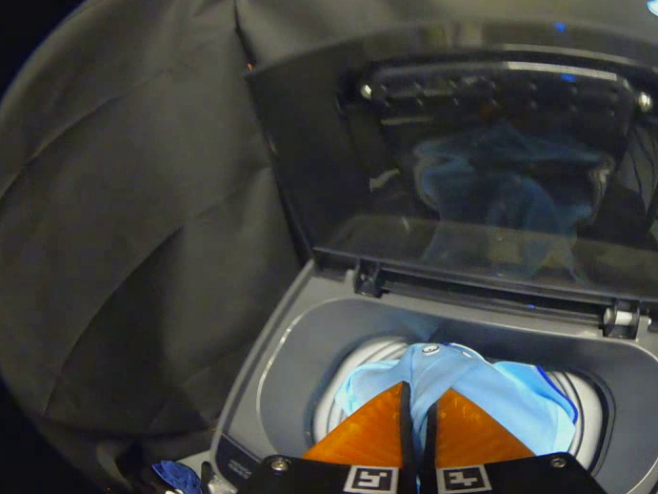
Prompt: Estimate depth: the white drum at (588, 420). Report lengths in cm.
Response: 15.6 cm

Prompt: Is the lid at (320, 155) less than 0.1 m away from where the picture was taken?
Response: Nope

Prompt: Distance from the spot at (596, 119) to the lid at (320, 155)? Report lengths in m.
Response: 0.179 m

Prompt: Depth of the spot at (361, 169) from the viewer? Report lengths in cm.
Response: 20.9 cm

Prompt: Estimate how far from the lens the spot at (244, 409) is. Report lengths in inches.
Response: 9.8 in

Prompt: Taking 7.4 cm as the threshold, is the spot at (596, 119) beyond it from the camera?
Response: Yep

